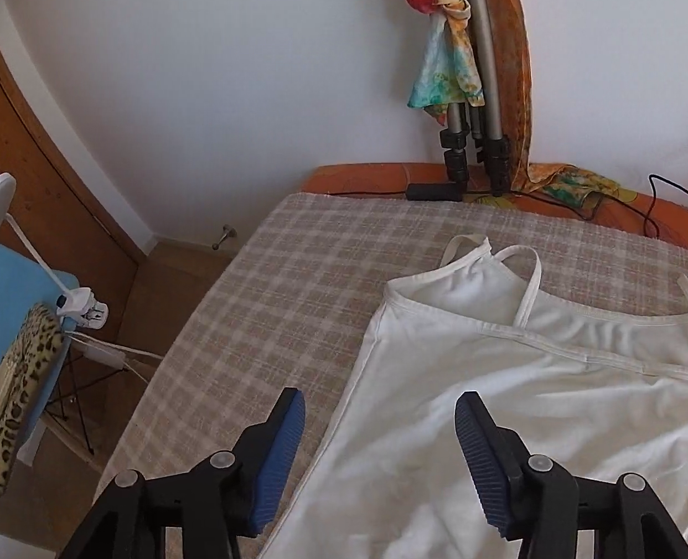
Depth comparison of the point at (632,212) and the point at (646,286): the farther is the point at (632,212).
The camera sees the point at (636,234) at a depth of 25.0 centimeters.
Measured from the camera, the closer of the point at (107,164) and the point at (229,440) is the point at (229,440).
The point at (516,228) is at a depth of 30.7 centimeters.
